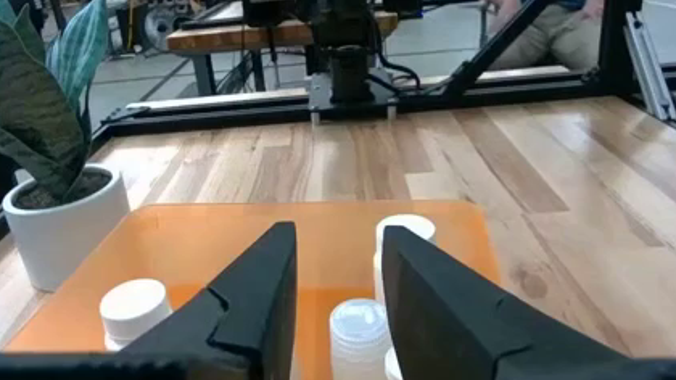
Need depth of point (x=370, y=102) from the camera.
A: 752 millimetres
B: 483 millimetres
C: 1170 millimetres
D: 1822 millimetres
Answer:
A
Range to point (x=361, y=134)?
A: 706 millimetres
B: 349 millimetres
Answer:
A
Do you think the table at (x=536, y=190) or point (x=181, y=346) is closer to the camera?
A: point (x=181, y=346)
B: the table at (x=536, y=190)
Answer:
A
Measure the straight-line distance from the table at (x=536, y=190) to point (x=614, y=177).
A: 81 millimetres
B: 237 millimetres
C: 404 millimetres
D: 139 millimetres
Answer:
A
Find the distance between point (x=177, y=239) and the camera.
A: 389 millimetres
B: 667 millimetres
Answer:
A
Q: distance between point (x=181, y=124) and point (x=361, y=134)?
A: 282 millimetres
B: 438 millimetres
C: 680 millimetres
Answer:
A
